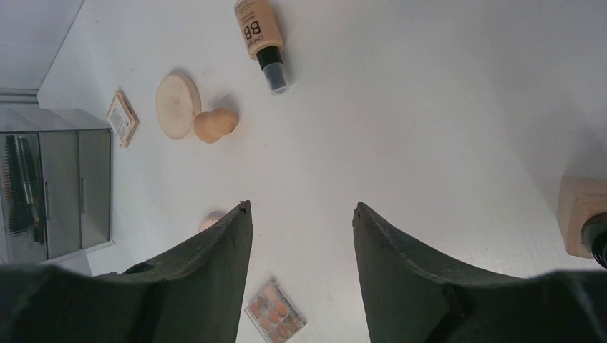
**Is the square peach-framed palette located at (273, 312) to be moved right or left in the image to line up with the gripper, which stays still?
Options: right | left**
right

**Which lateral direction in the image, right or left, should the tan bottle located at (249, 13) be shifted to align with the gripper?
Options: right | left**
right

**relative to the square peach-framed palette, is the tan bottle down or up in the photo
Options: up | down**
up

